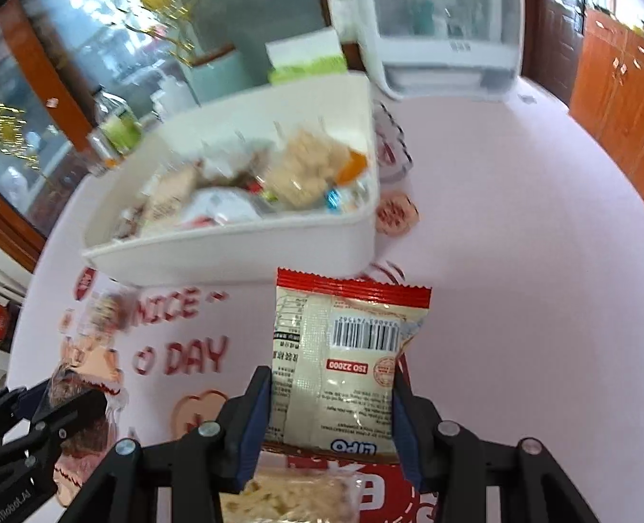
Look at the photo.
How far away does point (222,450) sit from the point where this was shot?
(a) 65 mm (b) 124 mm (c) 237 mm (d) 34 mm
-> a
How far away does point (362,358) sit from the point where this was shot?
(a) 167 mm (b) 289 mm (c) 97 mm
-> c
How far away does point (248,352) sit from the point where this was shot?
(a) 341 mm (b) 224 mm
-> b
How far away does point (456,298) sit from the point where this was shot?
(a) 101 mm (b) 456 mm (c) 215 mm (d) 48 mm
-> c
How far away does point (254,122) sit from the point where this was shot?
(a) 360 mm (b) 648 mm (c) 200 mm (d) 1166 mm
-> a
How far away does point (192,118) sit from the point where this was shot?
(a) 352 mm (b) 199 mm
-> a
